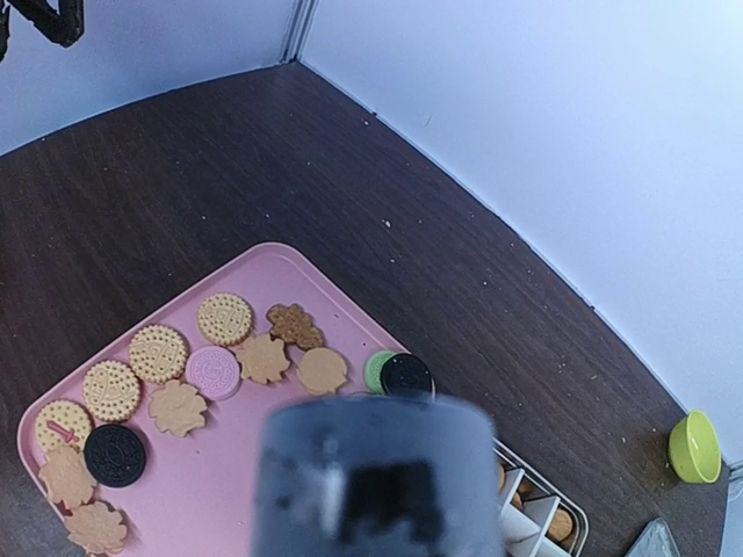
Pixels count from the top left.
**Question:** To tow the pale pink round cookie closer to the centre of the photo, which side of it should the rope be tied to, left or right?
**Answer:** right

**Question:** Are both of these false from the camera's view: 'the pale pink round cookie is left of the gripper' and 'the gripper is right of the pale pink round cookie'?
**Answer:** no

